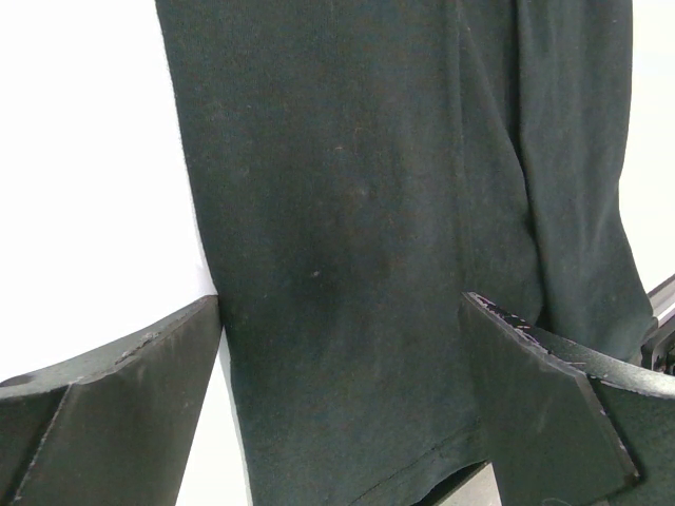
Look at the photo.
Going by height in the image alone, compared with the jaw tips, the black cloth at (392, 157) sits higher.
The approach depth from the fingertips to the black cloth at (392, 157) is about 6.8 cm.
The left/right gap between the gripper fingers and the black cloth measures 2.5 cm right.
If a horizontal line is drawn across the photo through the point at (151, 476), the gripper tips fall above it.
